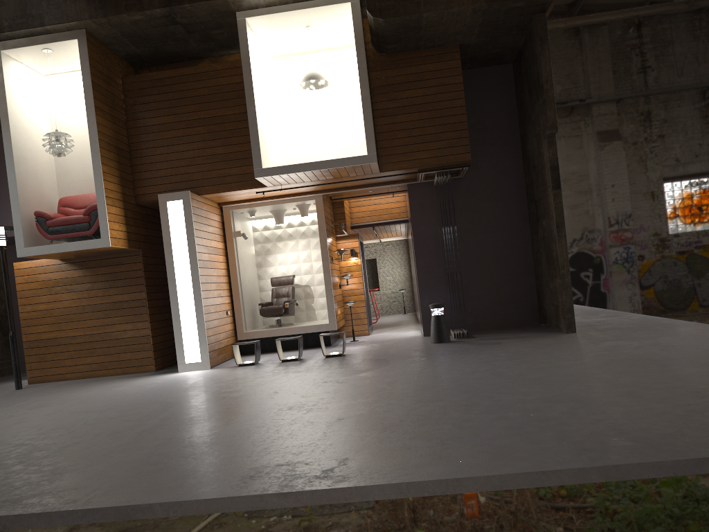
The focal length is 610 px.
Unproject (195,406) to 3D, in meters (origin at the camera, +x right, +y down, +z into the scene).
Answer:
(-1.80, 1.24, 6.93)

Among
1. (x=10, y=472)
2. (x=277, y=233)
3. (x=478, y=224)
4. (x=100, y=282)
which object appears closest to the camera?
(x=10, y=472)

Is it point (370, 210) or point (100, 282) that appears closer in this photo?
point (100, 282)

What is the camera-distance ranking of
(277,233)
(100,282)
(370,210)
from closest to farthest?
(100,282)
(277,233)
(370,210)

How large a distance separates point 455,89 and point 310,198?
3435mm

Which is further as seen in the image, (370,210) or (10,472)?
(370,210)

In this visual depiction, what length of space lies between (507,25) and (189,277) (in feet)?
22.0

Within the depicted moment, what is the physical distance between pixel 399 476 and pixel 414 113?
8202mm

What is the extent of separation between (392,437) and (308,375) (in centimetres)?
398

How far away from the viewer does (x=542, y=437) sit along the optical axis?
4.14 meters

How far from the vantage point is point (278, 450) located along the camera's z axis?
4.56m

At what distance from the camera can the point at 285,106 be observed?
457 inches

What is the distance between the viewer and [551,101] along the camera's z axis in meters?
9.67

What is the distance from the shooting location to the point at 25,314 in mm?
11320

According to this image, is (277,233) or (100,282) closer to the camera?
(100,282)

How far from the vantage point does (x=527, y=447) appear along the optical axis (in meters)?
3.95

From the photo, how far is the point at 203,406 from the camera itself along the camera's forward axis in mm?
6876

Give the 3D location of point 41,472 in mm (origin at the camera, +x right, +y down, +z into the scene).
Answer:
(-2408, 1347, 4713)

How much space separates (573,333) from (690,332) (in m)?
1.81

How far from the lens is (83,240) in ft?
35.4

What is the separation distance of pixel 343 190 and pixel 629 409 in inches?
320

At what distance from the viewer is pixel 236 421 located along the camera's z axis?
5.82 meters

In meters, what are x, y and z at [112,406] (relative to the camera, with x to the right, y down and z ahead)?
(-3.00, 1.36, 7.61)
